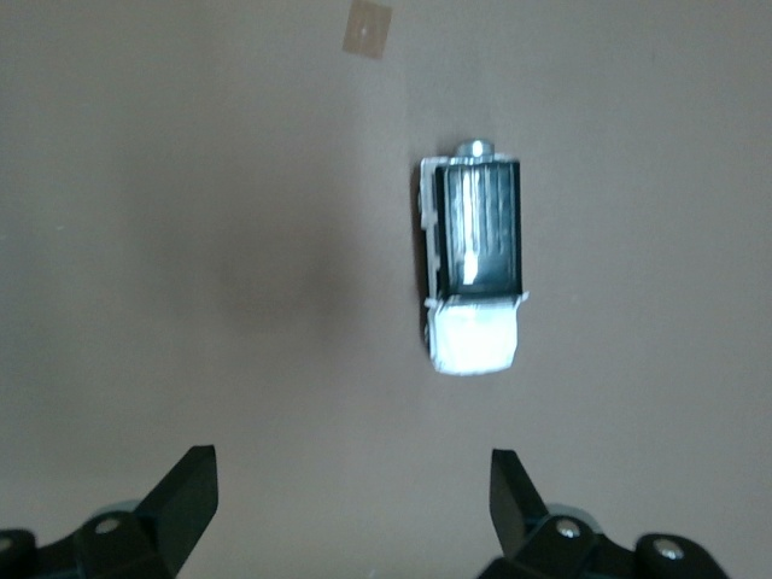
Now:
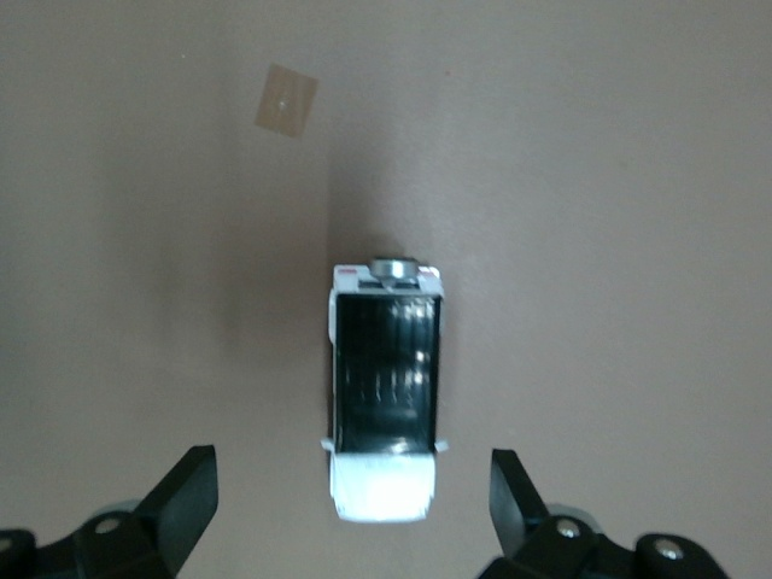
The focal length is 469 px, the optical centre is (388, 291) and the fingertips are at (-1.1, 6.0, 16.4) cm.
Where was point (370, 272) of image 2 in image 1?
[454, 156]
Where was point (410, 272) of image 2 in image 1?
[488, 151]
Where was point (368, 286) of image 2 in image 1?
[456, 162]
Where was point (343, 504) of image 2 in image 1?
[444, 360]
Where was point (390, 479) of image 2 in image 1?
[481, 328]
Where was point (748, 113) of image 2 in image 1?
out of view
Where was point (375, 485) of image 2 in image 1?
[470, 334]
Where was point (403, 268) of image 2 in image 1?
[482, 149]
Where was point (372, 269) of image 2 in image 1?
[455, 154]
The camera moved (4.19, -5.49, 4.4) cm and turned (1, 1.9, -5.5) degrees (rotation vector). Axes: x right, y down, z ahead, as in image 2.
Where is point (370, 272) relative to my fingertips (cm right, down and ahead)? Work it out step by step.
Same point in image 1: (454, 156)
Lens distortion: small
With the camera's turn undone = (454, 156) rotated by (-1, -1.9, 5.5) degrees = (450, 172)
Parallax in y = 172 - 272 = -100 px
Pixels from centre = 172 - 291 = -119 px
Depth = (focal length * move down - pixels from centre * move ahead) / parallax = (469 * (-5.49) - (-119) * 4.4) / (-100) = (-2574.81 - (-523.6)) / (-100) = -2051.21 / (-100) = 20.5 cm
Right of the camera = (x - centre x) * depth / focal length = (370 - 388) * 20.5 / 469 = -0.8 cm
Down from the camera = (y - centre y) * depth / focal length = (272 - 291) * 20.5 / 469 = -0.8 cm
Offset = (right, down, depth) - fingertips = (-0.8, -0.8, 20.5) - (-1.1, 6.0, 16.4) = (0.3, -6.8, 4.1) cm
Is that point where the fingertips would close? no
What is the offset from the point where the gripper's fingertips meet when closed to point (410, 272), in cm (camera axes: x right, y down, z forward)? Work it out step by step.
Same point in image 1: (488, 151)
Lens distortion: small
With the camera's turn undone = (488, 151) rotated by (-1, -1.9, 5.5) degrees = (484, 170)
Parallax in y = 170 - 272 = -102 px
Pixels from centre = 170 - 291 = -121 px
Depth = (focal length * move down - pixels from centre * move ahead) / parallax = (469 * (-5.49) - (-121) * 4.4) / (-102) = (-2574.81 - (-532.4)) / (-102) = -2042.41 / (-102) = 20.0 cm
Right of the camera = (x - centre x) * depth / focal length = (410 - 388) * 20.0 / 469 = 0.9 cm
Down from the camera = (y - centre y) * depth / focal length = (272 - 291) * 20.0 / 469 = -0.8 cm
Offset = (right, down, depth) - fingertips = (0.9, -0.8, 20.0) - (-1.1, 6.0, 16.4) = (2.0, -6.8, 3.6) cm
Is that point where the fingertips would close? no
